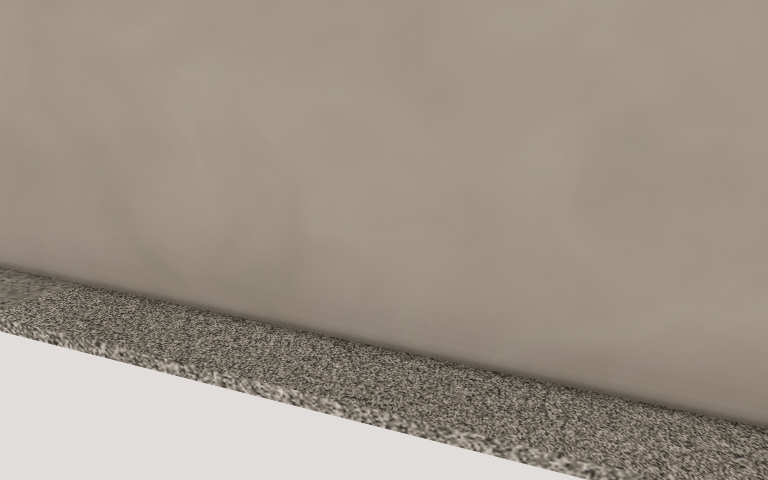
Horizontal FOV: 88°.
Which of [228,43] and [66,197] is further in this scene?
[66,197]

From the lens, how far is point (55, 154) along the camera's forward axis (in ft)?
3.744

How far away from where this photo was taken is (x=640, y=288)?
2.879 feet

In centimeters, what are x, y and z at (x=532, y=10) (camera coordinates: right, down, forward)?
(27.5, -42.6, 73.9)

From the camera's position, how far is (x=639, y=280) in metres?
0.872

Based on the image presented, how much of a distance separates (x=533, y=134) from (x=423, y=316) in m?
0.514

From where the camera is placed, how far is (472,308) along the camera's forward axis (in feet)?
3.270

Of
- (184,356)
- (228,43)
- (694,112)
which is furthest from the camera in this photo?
(184,356)

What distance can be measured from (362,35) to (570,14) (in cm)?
39.8

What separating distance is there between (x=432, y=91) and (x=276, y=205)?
0.479m

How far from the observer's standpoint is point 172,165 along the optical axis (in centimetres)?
105.8

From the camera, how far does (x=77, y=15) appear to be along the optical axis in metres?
0.966

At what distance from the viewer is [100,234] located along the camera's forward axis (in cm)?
121.3

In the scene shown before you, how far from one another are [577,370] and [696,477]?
28.4 cm

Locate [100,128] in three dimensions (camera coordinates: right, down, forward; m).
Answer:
(-0.762, -0.300, 1.070)

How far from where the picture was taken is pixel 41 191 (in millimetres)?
1207

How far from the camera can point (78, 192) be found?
117.3cm

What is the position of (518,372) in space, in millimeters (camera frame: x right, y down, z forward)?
(349, 343, 1033)

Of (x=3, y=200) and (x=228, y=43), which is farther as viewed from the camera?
(x=3, y=200)

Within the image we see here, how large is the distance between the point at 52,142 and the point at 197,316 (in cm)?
63.6

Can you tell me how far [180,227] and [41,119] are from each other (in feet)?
1.579

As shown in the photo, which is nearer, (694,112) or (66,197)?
(694,112)

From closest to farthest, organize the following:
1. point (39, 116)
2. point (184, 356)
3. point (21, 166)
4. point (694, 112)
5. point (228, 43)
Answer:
1. point (694, 112)
2. point (228, 43)
3. point (184, 356)
4. point (39, 116)
5. point (21, 166)
